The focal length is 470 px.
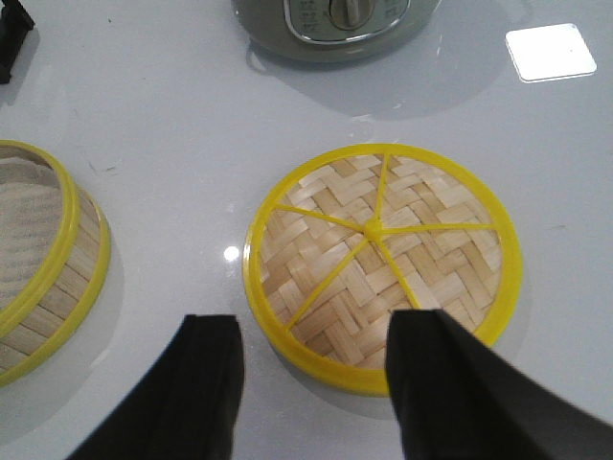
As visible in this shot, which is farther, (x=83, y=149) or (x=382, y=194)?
(x=83, y=149)

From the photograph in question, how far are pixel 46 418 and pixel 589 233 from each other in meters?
0.454

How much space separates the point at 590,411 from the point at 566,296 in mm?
83

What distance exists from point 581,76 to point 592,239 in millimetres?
192

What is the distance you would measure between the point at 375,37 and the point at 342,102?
0.071 meters

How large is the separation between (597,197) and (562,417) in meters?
0.398

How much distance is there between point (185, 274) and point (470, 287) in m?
0.239

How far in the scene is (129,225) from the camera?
0.456 metres

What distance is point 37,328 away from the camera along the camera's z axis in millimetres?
364

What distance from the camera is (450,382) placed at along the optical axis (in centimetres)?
8.6

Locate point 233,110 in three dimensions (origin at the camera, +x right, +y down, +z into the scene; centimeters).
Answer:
(-7.8, -12.0, 52.3)

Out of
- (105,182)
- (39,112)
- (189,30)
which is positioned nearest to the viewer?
(105,182)

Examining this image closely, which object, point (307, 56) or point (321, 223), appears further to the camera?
point (307, 56)

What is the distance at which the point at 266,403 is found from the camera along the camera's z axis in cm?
35.1

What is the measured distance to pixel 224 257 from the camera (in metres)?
0.424

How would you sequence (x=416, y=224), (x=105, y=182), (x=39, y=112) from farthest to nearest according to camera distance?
(x=39, y=112) → (x=105, y=182) → (x=416, y=224)

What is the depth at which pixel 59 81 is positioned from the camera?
1.945ft

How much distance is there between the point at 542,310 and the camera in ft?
1.179

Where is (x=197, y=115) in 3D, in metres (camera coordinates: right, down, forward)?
(-0.118, -0.115, 0.527)

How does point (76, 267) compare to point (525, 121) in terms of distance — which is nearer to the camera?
point (76, 267)

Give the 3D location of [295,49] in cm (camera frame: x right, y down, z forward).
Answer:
(-0.8, -18.0, 50.2)

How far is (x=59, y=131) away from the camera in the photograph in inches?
21.38

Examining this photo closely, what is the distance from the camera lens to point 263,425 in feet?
1.127
